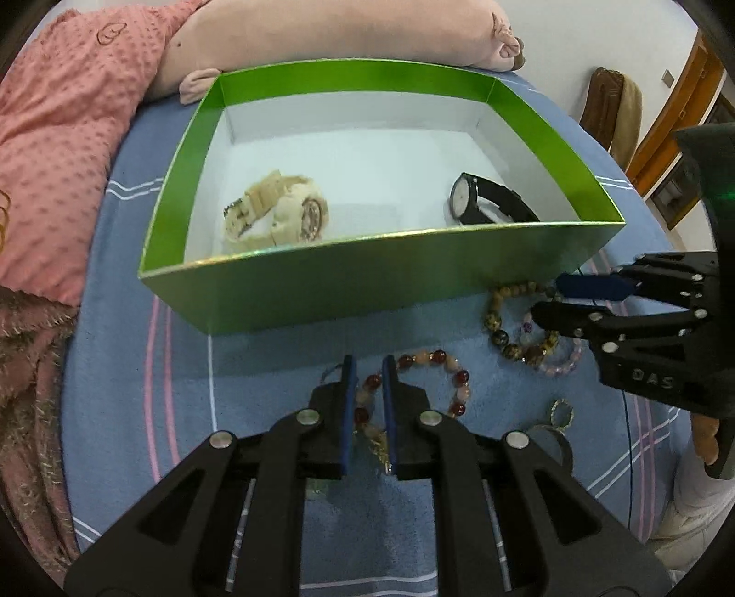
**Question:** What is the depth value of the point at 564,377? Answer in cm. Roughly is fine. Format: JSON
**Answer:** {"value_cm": 15}

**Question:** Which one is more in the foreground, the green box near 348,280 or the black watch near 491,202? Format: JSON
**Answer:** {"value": "green box"}

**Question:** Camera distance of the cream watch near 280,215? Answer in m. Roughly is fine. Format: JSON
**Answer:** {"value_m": 0.14}

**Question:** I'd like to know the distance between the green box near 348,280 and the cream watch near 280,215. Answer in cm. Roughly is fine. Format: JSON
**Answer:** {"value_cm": 5}

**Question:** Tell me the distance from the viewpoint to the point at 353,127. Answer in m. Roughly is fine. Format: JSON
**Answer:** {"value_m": 0.24}

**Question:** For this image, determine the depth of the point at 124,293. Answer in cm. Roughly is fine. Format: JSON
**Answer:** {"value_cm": 15}

